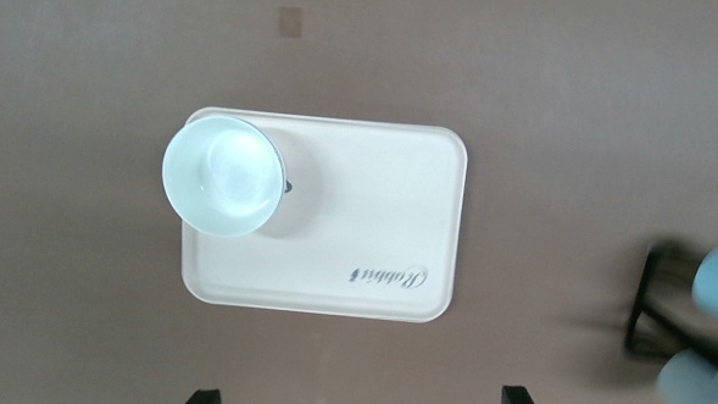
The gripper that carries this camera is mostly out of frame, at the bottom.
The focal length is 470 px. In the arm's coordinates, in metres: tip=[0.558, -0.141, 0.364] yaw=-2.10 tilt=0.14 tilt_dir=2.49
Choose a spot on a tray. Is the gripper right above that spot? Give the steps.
Tray: pixel (367, 226)
Where the gripper would land: (389, 199)
Offset right in the picture ≈ -0.026 m
Offset up in the picture ≈ -0.030 m
Picture right, in the arm's axes = (cos(yaw), sin(yaw)) = (cos(-2.10), sin(-2.10)) = (-0.505, -0.863)
Picture up, in the arm's axes = (-sin(yaw), cos(yaw)) = (0.863, -0.505)
Move = offset right × picture right + offset up × picture up = -0.026 × (-0.505, -0.863) + (-0.030) × (0.863, -0.505) = (-0.013, 0.038) m
Target = tip + move = (0.558, -0.141) + (-0.013, 0.038) = (0.545, -0.103) m
Distance to move = √((-0.013)² + 0.038²) = 0.040 m
Lined up (within 0.02 m)? 0.040 ≥ 0.02, so no
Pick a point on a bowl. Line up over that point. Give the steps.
Bowl: pixel (223, 172)
Where the gripper would land: (389, 199)
Offset right in the picture ≈ -0.177 m
Offset up in the picture ≈ 0.035 m
Picture right, in the arm's axes = (cos(yaw), sin(yaw)) = (cos(-2.10), sin(-2.10)) = (-0.505, -0.863)
Picture up, in the arm's axes = (-sin(yaw), cos(yaw)) = (0.863, -0.505)
Move = offset right × picture right + offset up × picture up = -0.177 × (-0.505, -0.863) + 0.035 × (0.863, -0.505) = (0.120, 0.135) m
Target = tip + move = (0.558, -0.141) + (0.120, 0.135) = (0.678, -0.006) m
Distance to move = √(0.120² + 0.135²) = 0.181 m
Lined up before moving (within 0.02 m)? 0.181 ≥ 0.02, so no
